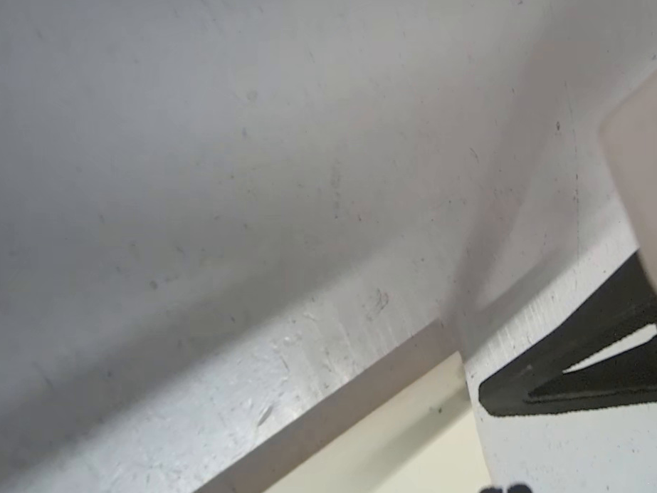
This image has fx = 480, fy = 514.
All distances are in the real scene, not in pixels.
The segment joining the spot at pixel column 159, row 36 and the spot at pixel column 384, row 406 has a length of 4.8 inches.
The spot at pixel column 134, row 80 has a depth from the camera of 4.8 inches.
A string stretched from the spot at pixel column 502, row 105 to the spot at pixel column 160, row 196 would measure 4.6 inches.
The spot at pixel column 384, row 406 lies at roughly 6.6 inches from the camera.
